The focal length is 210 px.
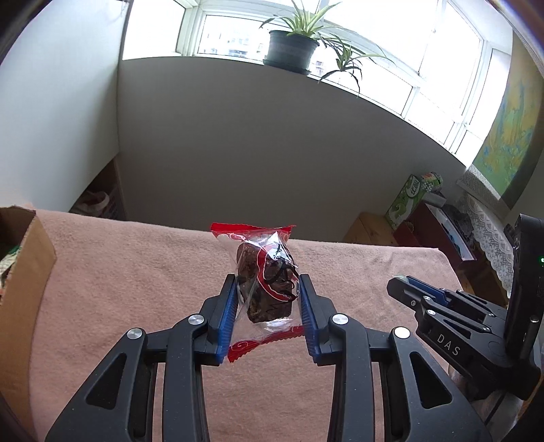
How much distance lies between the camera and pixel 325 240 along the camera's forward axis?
953 millimetres

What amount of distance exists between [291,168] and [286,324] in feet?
2.06

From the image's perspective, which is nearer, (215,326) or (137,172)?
(215,326)

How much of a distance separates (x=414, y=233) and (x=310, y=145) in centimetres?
54.4

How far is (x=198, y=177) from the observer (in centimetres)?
66.5

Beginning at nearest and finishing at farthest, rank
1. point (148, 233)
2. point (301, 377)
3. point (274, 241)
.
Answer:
point (274, 241)
point (301, 377)
point (148, 233)

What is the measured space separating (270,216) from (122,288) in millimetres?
683

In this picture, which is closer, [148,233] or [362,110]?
[148,233]

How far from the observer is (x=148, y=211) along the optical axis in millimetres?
740

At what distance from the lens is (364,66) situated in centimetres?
100.2

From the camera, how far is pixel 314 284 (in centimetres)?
22.1

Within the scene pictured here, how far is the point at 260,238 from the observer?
0.400 feet

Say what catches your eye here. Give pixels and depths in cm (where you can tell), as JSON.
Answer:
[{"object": "cardboard box", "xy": [24, 272]}, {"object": "dark snack packet", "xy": [267, 284], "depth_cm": 10.2}]

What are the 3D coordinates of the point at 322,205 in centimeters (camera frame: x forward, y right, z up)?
(80.4, 21.6, 8.1)

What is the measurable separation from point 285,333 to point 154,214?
0.81 metres

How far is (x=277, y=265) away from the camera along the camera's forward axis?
10.9 centimetres

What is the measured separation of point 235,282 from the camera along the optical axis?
110mm

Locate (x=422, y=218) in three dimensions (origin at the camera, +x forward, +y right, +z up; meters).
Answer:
(0.661, 0.610, 0.030)
